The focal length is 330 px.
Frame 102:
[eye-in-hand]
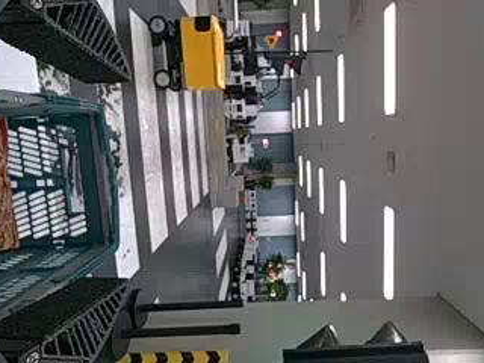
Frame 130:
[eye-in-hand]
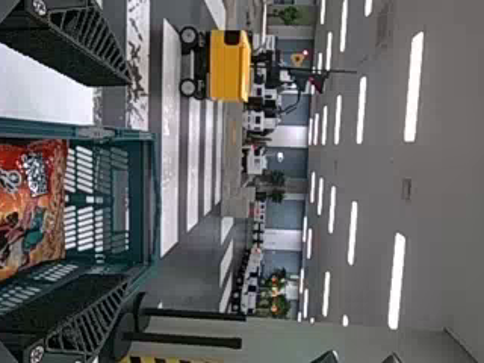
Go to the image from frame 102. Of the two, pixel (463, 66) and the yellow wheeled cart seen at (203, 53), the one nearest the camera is pixel (463, 66).
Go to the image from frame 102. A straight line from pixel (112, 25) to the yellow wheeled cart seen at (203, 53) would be 1.08 meters long.
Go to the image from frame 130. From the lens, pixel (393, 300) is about 4.08 meters away.
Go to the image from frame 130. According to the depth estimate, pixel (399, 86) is 4.30 meters from the camera.
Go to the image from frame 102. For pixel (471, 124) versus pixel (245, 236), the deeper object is pixel (245, 236).
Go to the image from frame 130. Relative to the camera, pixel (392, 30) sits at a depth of 4.71 meters.
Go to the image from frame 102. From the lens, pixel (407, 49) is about 3.41 meters away.
